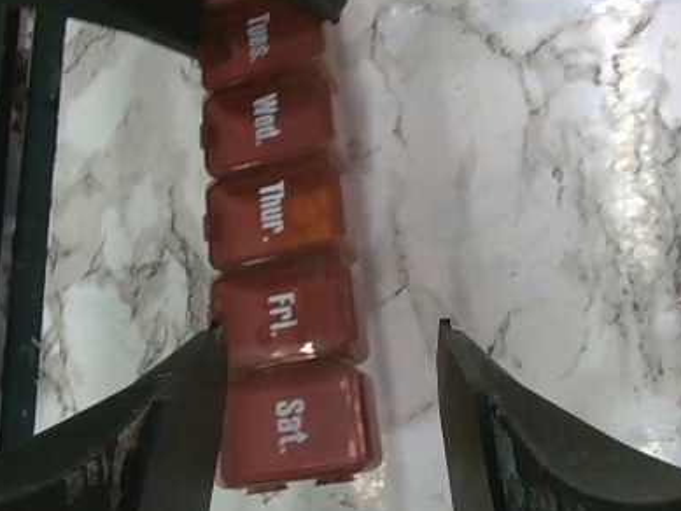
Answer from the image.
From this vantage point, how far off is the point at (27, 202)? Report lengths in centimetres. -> 31.4
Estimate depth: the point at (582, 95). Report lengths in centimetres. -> 23.6
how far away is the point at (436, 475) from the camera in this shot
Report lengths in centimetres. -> 23.5
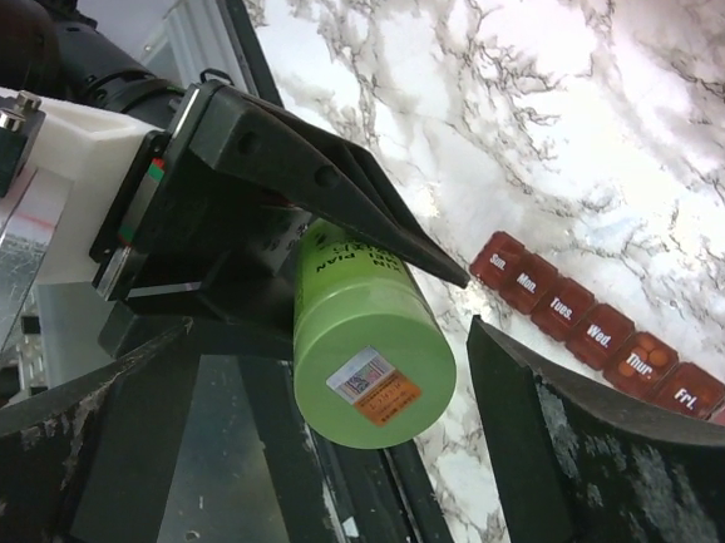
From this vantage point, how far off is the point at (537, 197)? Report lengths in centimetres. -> 37.4
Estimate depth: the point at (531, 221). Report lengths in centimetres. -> 37.5
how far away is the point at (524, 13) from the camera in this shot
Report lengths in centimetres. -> 39.6
